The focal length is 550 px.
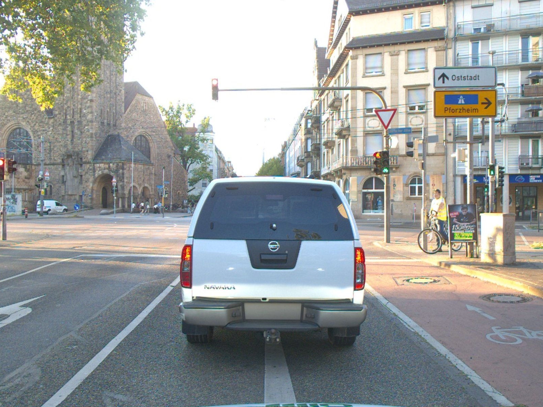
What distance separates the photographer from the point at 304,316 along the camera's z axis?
16.5 ft

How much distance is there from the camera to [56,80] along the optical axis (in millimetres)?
25453

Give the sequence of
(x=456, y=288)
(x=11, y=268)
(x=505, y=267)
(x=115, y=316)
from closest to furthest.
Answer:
(x=115, y=316), (x=456, y=288), (x=505, y=267), (x=11, y=268)

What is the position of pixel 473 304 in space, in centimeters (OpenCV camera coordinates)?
(294, 141, 794)

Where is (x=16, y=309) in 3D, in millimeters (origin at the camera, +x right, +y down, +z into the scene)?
(-3604, 1422, 7806)

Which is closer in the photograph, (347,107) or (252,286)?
(252,286)

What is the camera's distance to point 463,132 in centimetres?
4779

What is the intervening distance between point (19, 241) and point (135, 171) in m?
55.7

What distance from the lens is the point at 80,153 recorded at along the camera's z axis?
77.4 m

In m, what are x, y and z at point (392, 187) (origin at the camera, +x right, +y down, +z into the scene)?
(11.07, -1.37, 49.88)

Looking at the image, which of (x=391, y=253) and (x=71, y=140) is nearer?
(x=391, y=253)

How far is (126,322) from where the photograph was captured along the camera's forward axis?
22.3ft

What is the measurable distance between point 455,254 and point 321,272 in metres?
9.83

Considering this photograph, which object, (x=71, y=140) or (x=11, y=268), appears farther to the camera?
(x=71, y=140)

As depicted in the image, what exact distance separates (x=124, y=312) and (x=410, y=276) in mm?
5926

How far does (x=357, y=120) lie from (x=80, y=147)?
144 feet

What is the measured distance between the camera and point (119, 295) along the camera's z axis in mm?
8737

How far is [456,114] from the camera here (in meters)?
13.1

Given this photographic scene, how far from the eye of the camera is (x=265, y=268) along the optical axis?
502 cm

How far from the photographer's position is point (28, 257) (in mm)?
15364

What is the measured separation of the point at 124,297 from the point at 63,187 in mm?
75239

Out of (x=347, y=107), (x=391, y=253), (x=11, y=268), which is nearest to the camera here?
(x=11, y=268)

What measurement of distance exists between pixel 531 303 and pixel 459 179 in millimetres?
42194
